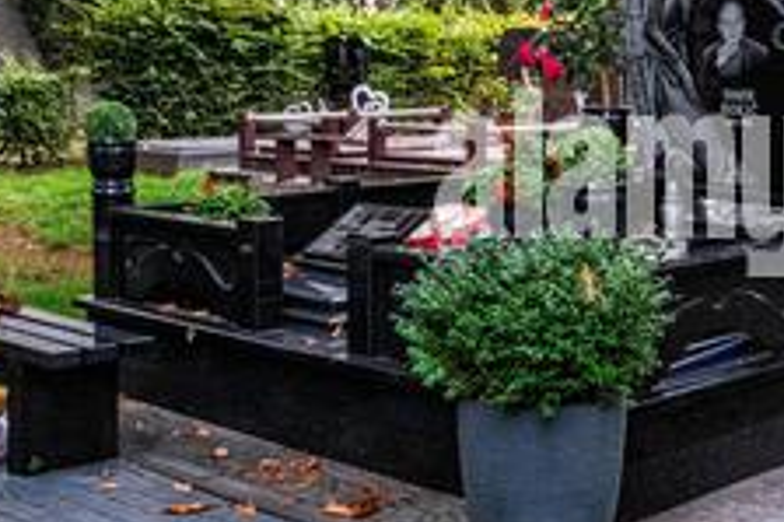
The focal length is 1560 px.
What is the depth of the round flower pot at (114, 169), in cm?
847.7
